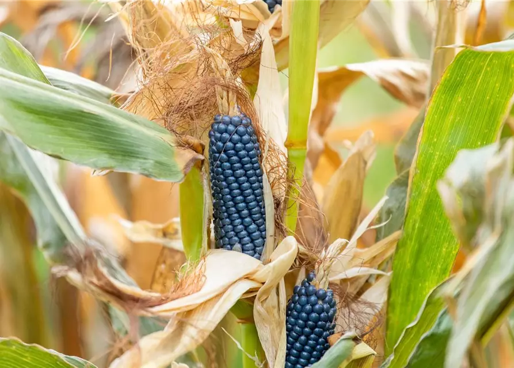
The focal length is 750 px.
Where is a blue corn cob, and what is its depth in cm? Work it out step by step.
Location: (236, 186)
Endpoints: (229, 117), (243, 252)
Apparent span = √((243 − 229)² + (252 − 117)²) = 136 px
Actual span ≈ 9.8 cm
Depth = focal length × actual span ÷ apparent span = 750 × 9.8 ÷ 136 = 54.0 cm
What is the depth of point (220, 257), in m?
0.534
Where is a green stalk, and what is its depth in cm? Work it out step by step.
Location: (191, 213)
Endpoints: (191, 260), (195, 165)
Apparent span = √((195 − 191)² + (260 − 165)²) = 95 px
Actual span ≈ 7.4 cm
Depth = focal length × actual span ÷ apparent span = 750 × 7.4 ÷ 95 = 58.4 cm
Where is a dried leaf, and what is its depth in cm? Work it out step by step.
Location: (347, 190)
Endpoints: (330, 242), (367, 131)
Apparent span = √((367 − 330)² + (242 − 131)²) = 117 px
Actual span ≈ 10.9 cm
Depth = focal length × actual span ÷ apparent span = 750 × 10.9 ÷ 117 = 69.9 cm
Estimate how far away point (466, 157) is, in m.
0.439
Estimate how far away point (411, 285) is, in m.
0.608
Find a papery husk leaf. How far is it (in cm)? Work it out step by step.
Location: (270, 94)
Endpoints: (262, 24), (271, 179)
Apparent span = √((271 − 262)² + (179 − 24)²) = 155 px
Actual span ≈ 12.2 cm
Depth = focal length × actual span ÷ apparent span = 750 × 12.2 ÷ 155 = 59.0 cm
